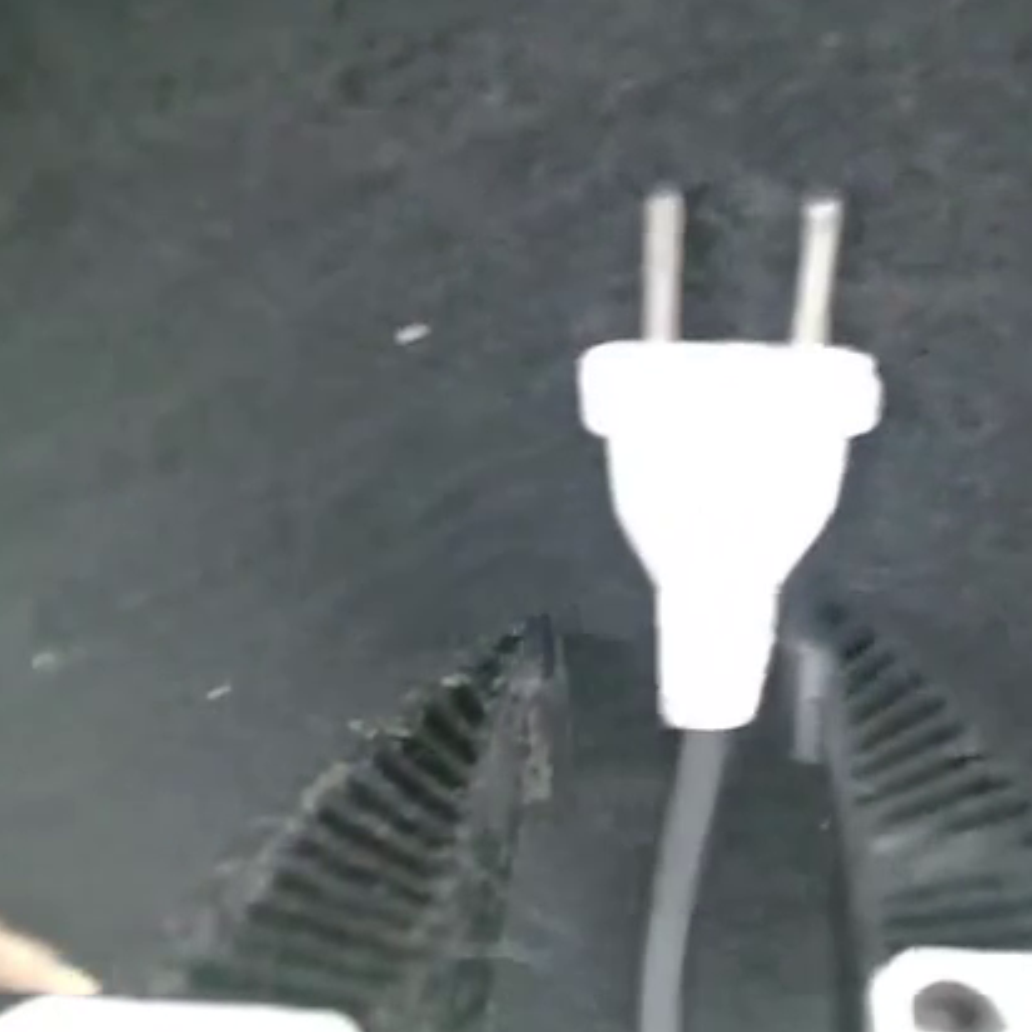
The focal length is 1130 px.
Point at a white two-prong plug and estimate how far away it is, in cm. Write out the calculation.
Location: (727, 437)
Edges: (608, 478), (877, 419)
Apparent span = √((877 - 608)² + (478 - 419)²) = 275 px
Physical span ≈ 2.5 cm
Distance = focal length · physical span / apparent span = 1130 · 2.5 / 275 = 10.3 cm
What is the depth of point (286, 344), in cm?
10.3
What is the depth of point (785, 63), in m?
0.092
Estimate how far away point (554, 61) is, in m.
0.092
